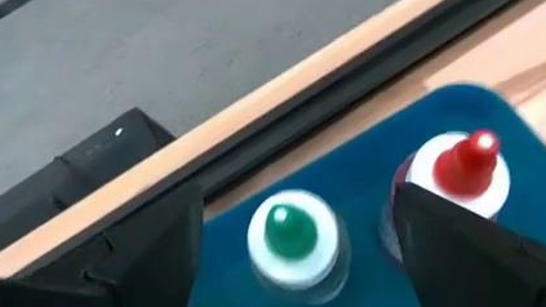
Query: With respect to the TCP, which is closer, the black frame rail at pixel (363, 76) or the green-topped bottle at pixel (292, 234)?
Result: green-topped bottle
